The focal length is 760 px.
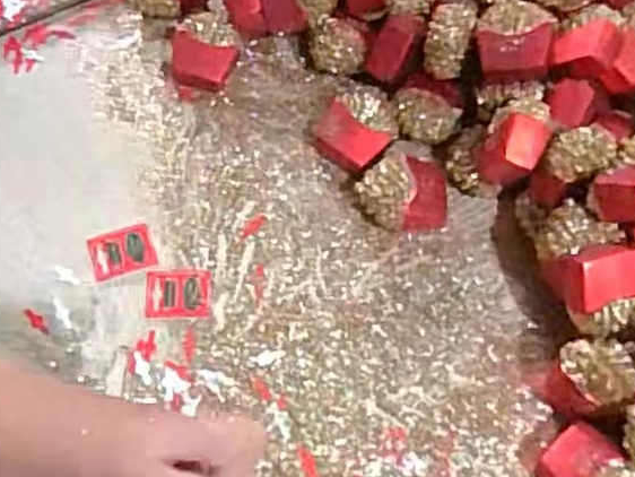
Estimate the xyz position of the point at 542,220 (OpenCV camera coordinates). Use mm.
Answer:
(205, -19, 727)

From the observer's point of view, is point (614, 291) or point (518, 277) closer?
point (614, 291)

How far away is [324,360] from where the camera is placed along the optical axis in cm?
70.0

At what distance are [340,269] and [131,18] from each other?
36.5cm

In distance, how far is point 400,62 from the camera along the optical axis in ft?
2.52

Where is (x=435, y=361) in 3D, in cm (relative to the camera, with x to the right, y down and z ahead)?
(10.4, 10.8, 71.8)

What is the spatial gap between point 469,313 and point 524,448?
0.402 ft

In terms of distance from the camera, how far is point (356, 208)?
0.76 metres

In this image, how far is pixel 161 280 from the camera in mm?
707

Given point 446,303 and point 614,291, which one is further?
point 446,303

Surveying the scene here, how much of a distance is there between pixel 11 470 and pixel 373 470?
40.4cm

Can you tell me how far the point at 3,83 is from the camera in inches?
30.32

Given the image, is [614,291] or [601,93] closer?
[614,291]

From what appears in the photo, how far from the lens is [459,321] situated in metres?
0.74

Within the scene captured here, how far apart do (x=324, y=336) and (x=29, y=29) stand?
18.11 inches

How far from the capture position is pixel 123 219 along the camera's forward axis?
0.72 m

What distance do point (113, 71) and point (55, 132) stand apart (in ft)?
0.32

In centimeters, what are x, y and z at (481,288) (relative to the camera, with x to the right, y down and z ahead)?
(15.3, 4.5, 75.1)

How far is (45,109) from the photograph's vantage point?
2.504 ft

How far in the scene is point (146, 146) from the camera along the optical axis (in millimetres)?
761

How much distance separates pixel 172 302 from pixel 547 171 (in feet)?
1.18
